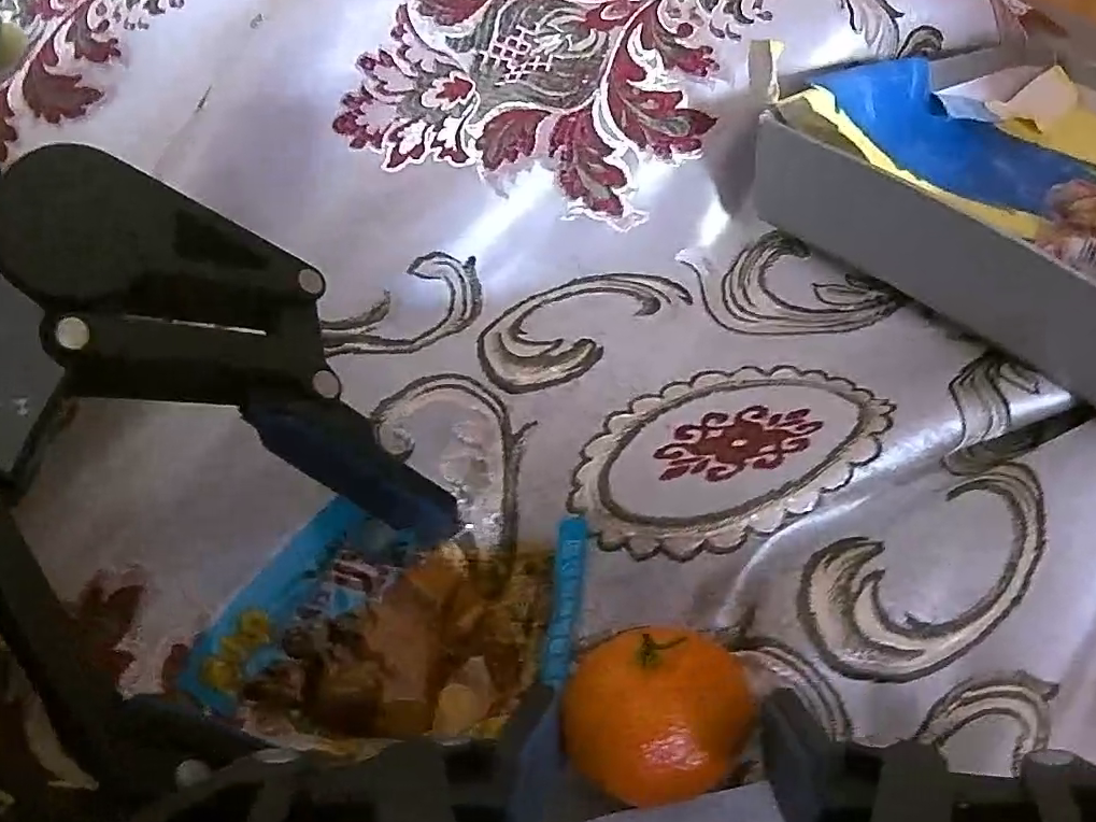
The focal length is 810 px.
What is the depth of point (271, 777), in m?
0.084
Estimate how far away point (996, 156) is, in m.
0.300
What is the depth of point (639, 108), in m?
0.266
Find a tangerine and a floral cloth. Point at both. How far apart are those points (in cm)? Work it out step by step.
Tangerine: pixel (658, 707), depth ≈ 14.6 cm
Floral cloth: pixel (473, 61), depth ≈ 26.4 cm
Difference across the image ≈ 21.9 cm
Depth difference = 26.4 - 14.6 = 11.8 cm
Straight-line distance = √(difference across the image² + depth difference²) = √(21.9² + 11.8²) = 24.9 cm
